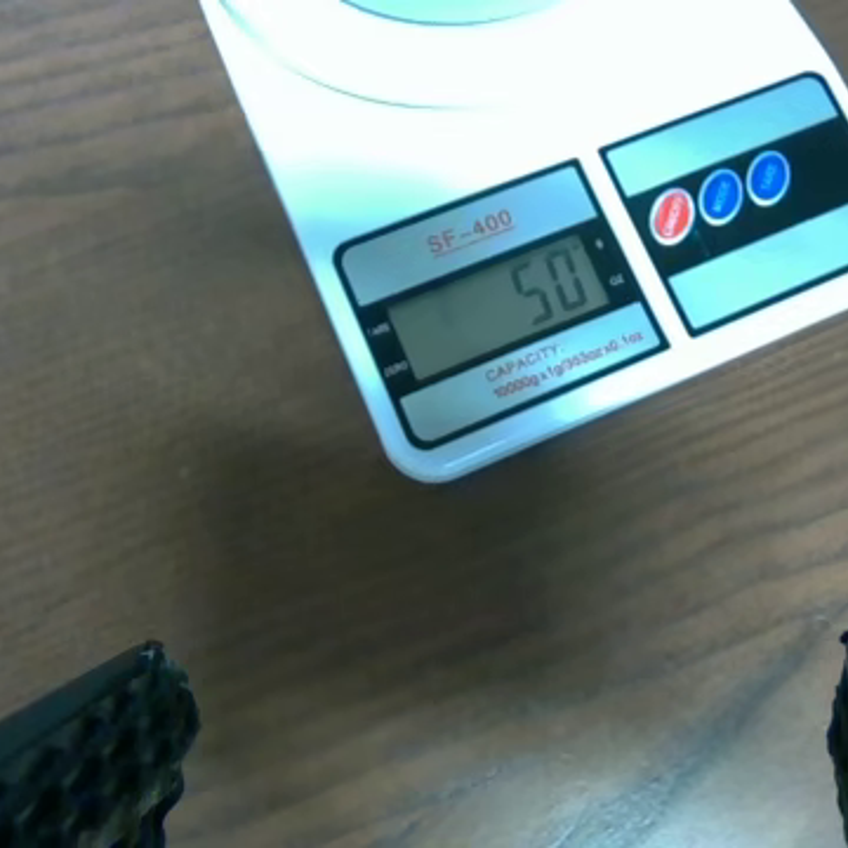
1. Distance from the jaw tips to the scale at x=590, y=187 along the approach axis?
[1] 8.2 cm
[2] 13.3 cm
[2] 13.3 cm
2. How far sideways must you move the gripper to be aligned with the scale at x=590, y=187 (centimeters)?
right: 2.0 cm
